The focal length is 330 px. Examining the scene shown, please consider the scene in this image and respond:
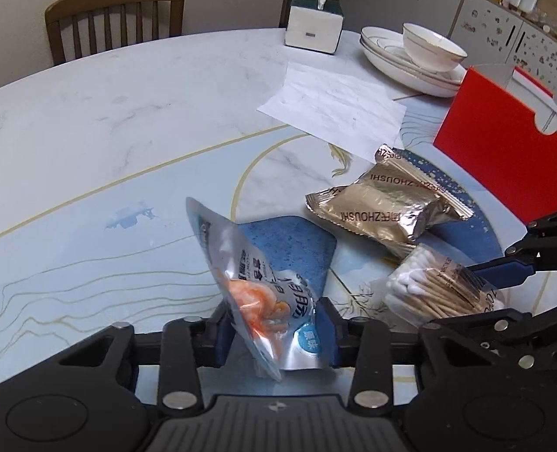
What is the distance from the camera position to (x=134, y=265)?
0.193 m

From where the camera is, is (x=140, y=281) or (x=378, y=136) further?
(x=378, y=136)

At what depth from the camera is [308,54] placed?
0.465 m

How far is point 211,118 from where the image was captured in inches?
12.10

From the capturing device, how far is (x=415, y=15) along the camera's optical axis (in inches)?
68.66

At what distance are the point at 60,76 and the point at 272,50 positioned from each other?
1.046 ft

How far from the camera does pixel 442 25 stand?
1632 millimetres

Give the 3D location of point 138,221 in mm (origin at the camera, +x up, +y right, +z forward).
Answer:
(3, -98, 215)

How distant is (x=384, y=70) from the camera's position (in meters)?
0.434

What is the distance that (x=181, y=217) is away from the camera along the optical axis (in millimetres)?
224

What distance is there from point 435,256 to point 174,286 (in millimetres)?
155

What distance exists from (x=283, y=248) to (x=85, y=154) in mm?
194

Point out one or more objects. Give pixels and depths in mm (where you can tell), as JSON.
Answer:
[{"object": "table", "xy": [61, 153], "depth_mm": 247}, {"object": "silver snack pouch", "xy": [253, 284], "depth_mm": 128}, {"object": "white paper sheet", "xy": [336, 106], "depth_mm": 355}, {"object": "red box", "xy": [515, 153], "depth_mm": 271}, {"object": "tissue box", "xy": [315, 24], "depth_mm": 445}, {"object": "bowl", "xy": [410, 62]}]

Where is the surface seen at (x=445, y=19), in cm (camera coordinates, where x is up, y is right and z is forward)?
(133.0, 107.7, 159.5)

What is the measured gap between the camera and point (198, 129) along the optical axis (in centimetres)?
29.2

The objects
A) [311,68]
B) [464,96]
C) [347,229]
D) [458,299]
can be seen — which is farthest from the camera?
[311,68]

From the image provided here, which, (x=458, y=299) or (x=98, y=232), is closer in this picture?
(x=458, y=299)

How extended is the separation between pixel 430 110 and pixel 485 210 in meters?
0.195
